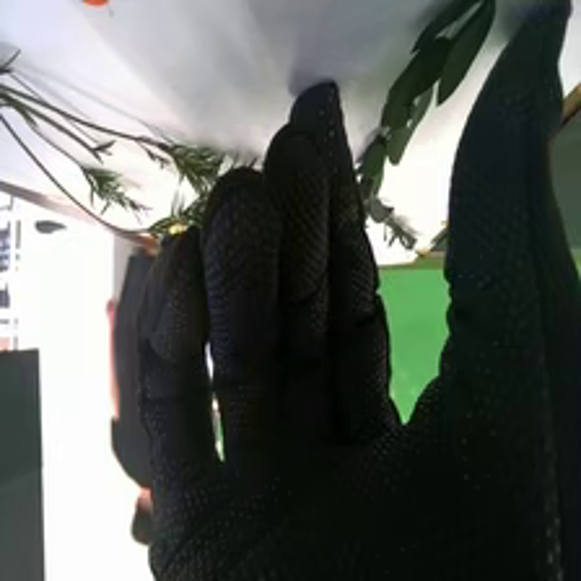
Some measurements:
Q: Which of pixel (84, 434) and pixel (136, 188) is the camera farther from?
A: pixel (84, 434)
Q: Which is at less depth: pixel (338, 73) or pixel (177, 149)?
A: pixel (338, 73)
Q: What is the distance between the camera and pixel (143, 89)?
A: 4.6 in
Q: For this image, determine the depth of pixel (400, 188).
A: 7.9 in
